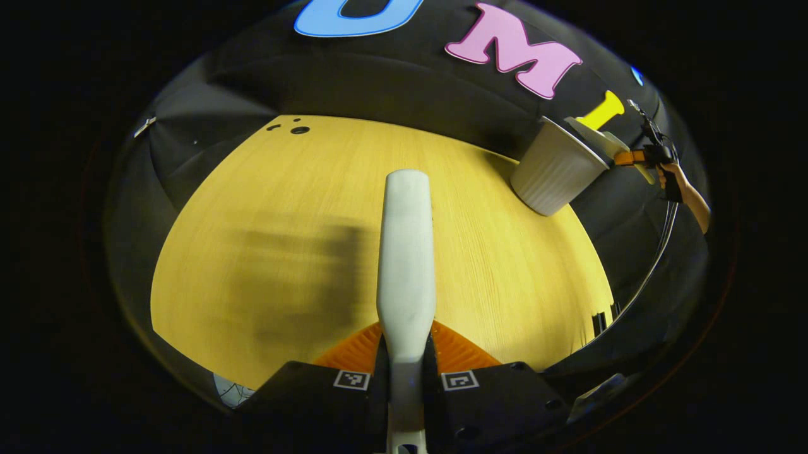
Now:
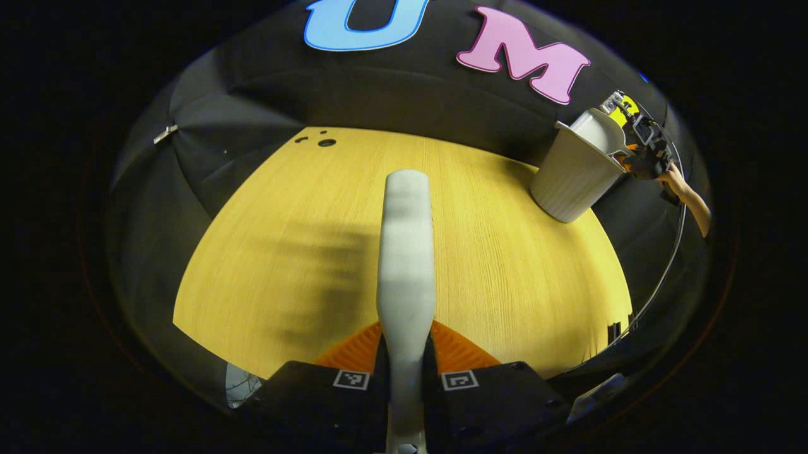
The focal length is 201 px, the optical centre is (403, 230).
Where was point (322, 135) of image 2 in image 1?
[296, 122]
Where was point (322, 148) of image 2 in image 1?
[295, 136]
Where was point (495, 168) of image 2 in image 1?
[474, 159]
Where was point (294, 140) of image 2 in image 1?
[266, 128]
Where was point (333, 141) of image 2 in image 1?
[307, 129]
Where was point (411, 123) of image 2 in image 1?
[390, 112]
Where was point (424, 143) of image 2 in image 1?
[402, 132]
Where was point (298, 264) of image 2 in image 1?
[270, 261]
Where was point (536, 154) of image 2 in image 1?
[517, 147]
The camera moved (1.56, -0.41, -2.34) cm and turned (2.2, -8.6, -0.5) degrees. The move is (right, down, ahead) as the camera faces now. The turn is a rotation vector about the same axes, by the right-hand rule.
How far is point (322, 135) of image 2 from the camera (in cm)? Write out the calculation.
In image 1: (296, 122)
Lens distortion: too large to triangulate
Depth by eye ≈ 55.2 cm
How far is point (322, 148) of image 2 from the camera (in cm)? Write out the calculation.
In image 1: (295, 136)
Lens distortion: too large to triangulate
Depth by eye ≈ 49.5 cm
